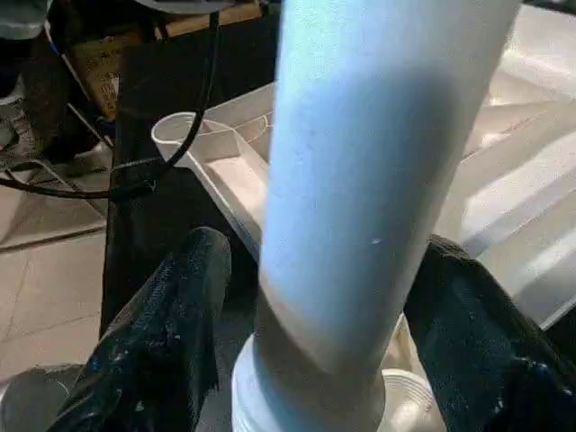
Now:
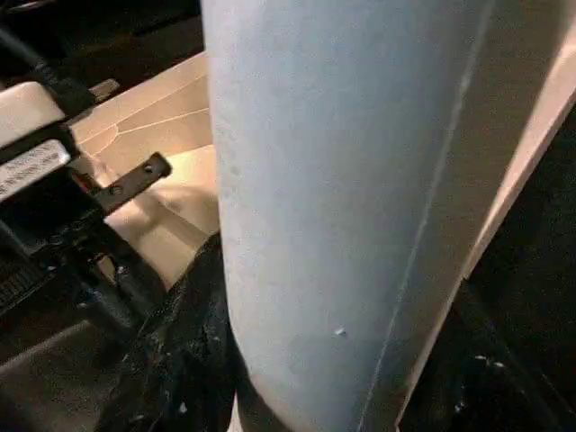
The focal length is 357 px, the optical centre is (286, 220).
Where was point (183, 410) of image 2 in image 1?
on the gripper
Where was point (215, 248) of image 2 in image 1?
on the gripper
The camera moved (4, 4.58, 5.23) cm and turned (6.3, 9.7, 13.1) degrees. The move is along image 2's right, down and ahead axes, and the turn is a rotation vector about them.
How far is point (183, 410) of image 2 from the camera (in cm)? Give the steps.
Same point in image 1: it moves with the camera, so can't triangulate
Depth ≈ 5.6 cm
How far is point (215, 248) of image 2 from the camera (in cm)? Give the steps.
Same point in image 1: it moves with the camera, so can't triangulate
Depth ≈ 8.3 cm
